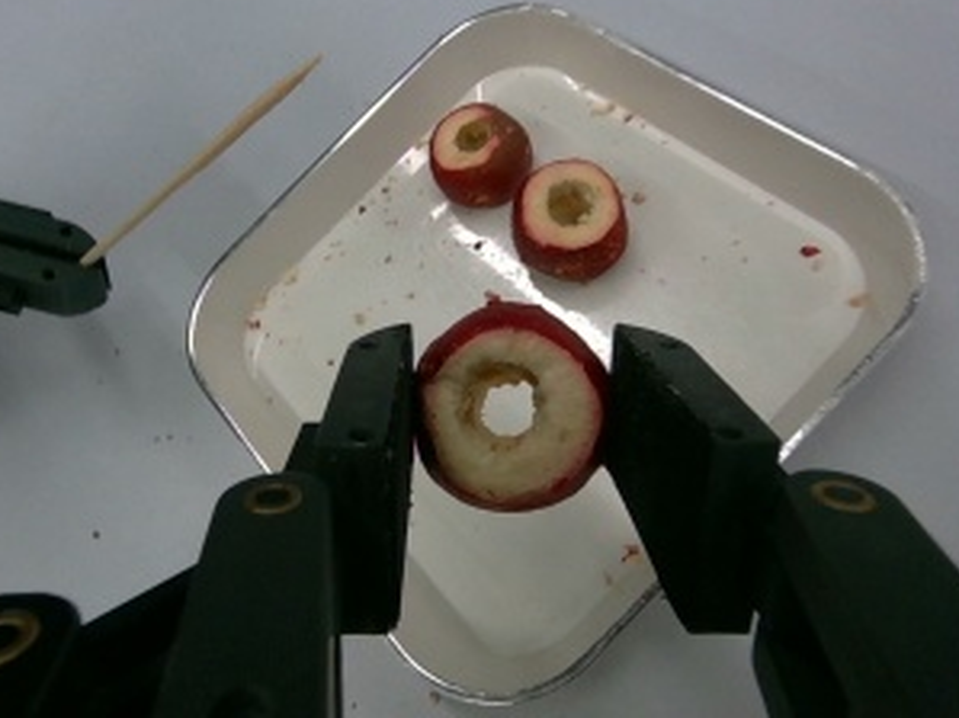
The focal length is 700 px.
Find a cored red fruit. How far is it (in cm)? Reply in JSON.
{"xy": [511, 472], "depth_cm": 8.3}
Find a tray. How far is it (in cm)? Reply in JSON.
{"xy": [771, 270], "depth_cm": 17.1}
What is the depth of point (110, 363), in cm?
23.7
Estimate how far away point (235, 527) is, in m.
0.06
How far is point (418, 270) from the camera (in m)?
0.20
